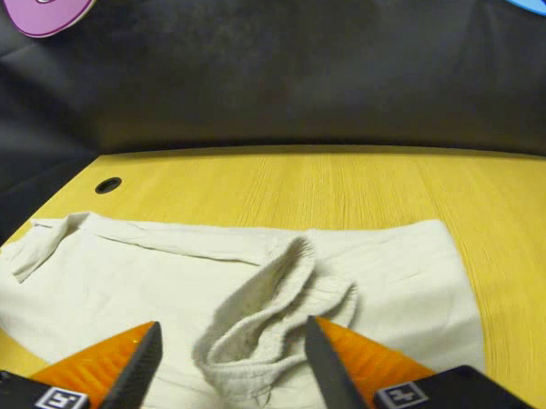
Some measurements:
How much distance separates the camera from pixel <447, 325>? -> approximately 7.4 inches
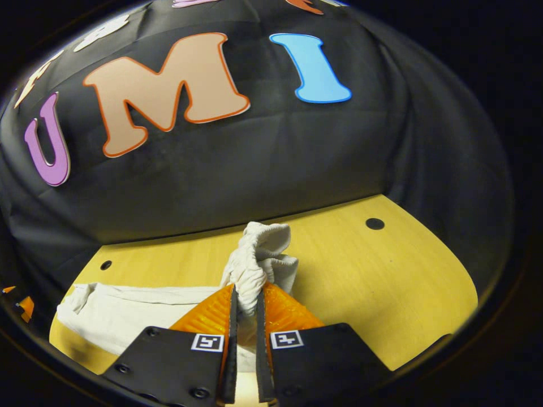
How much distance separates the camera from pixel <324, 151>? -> approximately 18.4 inches
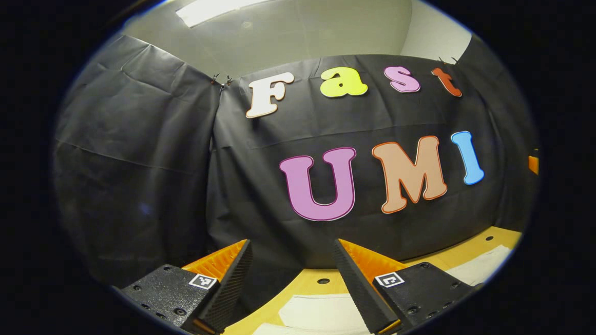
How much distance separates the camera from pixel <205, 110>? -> approximately 29.5 inches
